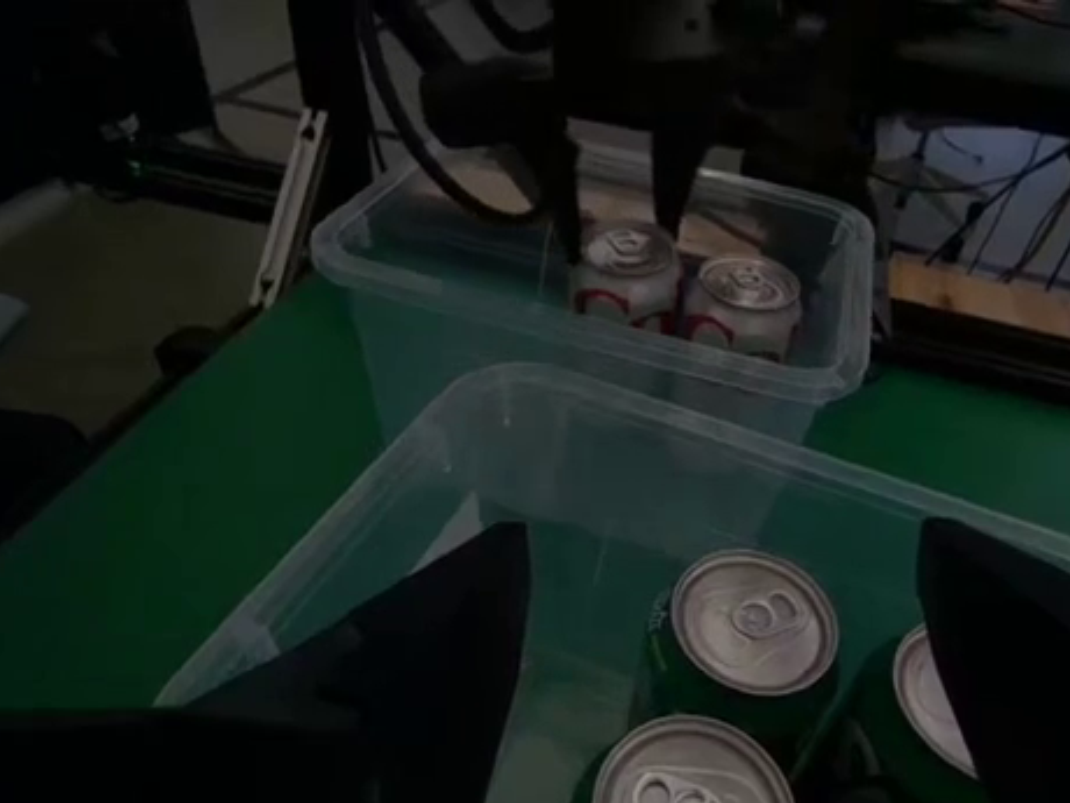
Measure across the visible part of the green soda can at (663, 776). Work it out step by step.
Physical size ≈ 5.4 cm
Edge pixels: (585, 776), (782, 776)
Apparent size = 782 − 585 = 197 px
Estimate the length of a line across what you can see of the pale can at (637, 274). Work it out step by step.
Physical size ≈ 5.2 cm
Edge pixels: (580, 263), (678, 282)
Apparent size = √((678 − 580)² + (282 − 263)²) = 100 px
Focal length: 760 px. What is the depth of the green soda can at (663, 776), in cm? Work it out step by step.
Distance from the camera = focal length × physical size ÷ apparent size = 760 × 5.4 ÷ 197 = 20.8 cm
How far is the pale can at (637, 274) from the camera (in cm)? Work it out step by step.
Distance from the camera = focal length × physical size ÷ apparent size = 760 × 5.2 ÷ 100 = 39.5 cm
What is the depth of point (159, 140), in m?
0.672
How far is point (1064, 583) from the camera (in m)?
0.082
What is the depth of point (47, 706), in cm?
31.9
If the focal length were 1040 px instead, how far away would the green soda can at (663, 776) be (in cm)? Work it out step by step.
Distance from the camera = focal length × physical size ÷ apparent size = 1040 × 5.4 ÷ 197 = 28.5 cm
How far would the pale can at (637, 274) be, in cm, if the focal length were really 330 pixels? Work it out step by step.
Distance from the camera = focal length × physical size ÷ apparent size = 330 × 5.2 ÷ 100 = 17.2 cm
